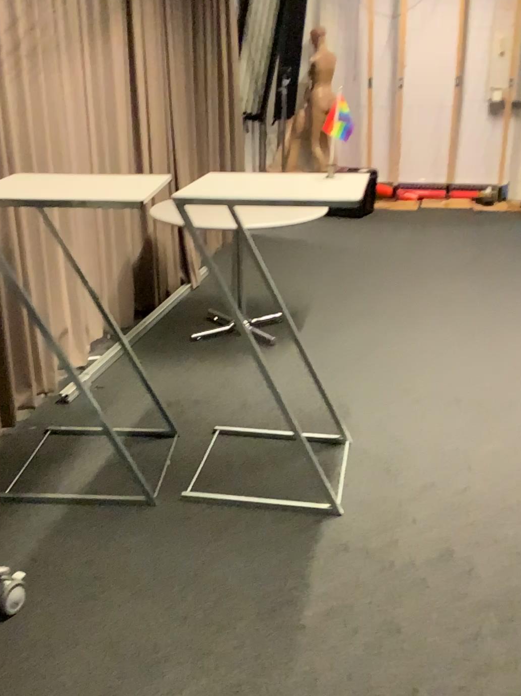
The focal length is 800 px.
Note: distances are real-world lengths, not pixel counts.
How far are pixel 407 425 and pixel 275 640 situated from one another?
1.52 metres

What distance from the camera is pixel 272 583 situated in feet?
8.00

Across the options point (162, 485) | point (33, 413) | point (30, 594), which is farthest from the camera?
point (33, 413)

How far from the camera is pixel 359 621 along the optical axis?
2.26m

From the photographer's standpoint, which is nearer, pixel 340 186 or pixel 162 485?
pixel 340 186

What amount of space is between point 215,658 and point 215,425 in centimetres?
146

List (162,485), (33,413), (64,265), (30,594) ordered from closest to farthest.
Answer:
(30,594), (162,485), (33,413), (64,265)

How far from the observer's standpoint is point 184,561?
2.55 m

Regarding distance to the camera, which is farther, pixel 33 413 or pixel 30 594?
pixel 33 413

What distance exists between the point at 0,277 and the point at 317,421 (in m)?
1.48

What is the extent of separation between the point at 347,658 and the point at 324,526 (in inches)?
25.9

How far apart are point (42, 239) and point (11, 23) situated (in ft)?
2.92

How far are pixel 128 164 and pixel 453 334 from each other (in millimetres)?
2111

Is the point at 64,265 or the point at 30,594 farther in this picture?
the point at 64,265

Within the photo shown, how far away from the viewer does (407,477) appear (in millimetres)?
3068

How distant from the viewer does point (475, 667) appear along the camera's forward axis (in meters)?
2.10

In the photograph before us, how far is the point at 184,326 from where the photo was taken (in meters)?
4.73

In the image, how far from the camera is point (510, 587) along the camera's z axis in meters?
2.41

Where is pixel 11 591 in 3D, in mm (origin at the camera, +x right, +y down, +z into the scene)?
(-719, 702, 2264)

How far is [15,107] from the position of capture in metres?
3.31

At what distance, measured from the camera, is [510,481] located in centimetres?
303

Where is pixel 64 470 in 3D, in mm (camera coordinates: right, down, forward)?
(-768, 478, 3095)

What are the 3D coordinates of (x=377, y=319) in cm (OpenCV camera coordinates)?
(71, -17, 490)
